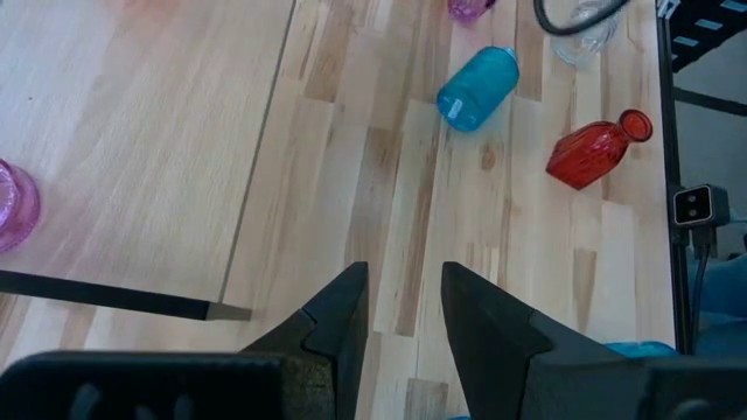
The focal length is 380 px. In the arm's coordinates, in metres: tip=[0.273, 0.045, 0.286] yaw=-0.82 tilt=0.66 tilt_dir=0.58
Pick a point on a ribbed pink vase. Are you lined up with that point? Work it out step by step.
Ribbed pink vase: at (19, 191)
Spot straight below the gripper: (350, 317)
Error right in the image ~ -0.210 m
Error up in the image ~ 0.065 m
Image right, in the arm's axes = (cos(yaw), sin(yaw)) = (cos(-0.82), sin(-0.82)) = (0.682, -0.731)
Image up, in the arm's axes = (-sin(yaw), cos(yaw)) = (0.731, 0.682)
Move = error right * image right + error up * image up = -0.210 * (0.682, -0.731) + 0.065 * (0.731, 0.682) = (-0.096, 0.198) m
New position = tip + move = (0.273, 0.045) + (-0.096, 0.198) = (0.177, 0.243) m
Length of the move = sqrt((-0.096)**2 + 0.198**2) = 0.220 m
Lined up (within 0.02 m)? 0.220 >= 0.02, so no
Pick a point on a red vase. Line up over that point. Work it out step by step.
Red vase: at (590, 151)
Spot straight below the gripper: (350, 317)
Error right in the image ~ 0.263 m
Error up in the image ~ 0.180 m
Image right, in the arm's axes = (cos(yaw), sin(yaw)) = (cos(-0.82), sin(-0.82)) = (0.682, -0.731)
Image up, in the arm's axes = (-sin(yaw), cos(yaw)) = (0.731, 0.682)
Move = error right * image right + error up * image up = 0.263 * (0.682, -0.731) + 0.180 * (0.731, 0.682) = (0.311, -0.069) m
New position = tip + move = (0.273, 0.045) + (0.311, -0.069) = (0.584, -0.024) m
Length of the move = sqrt(0.311**2 + (-0.069)**2) = 0.319 m
Lined up before moving (within 0.02 m)? 0.319 >= 0.02, so no
